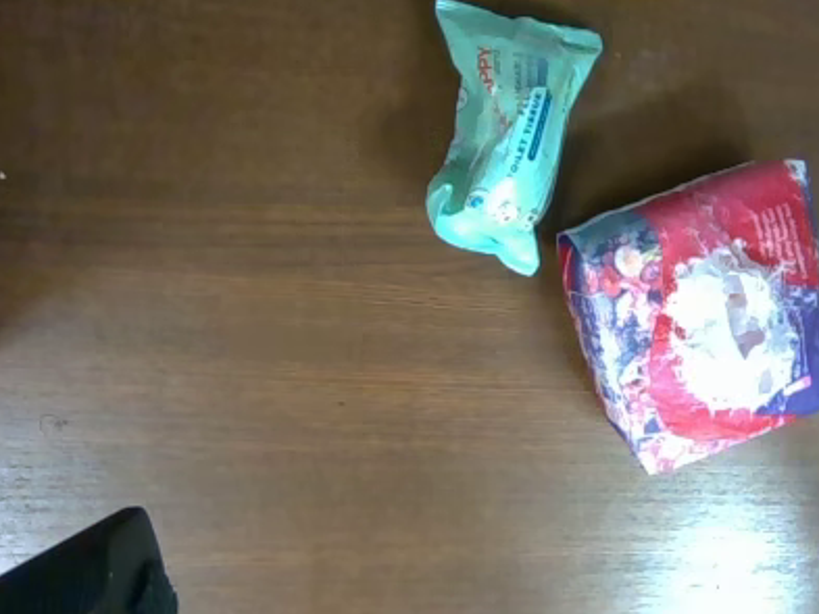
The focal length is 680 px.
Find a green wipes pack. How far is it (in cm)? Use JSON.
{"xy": [522, 59], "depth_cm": 31.3}
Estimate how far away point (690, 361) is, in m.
0.331
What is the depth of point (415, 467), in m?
0.383
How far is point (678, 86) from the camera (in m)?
0.364
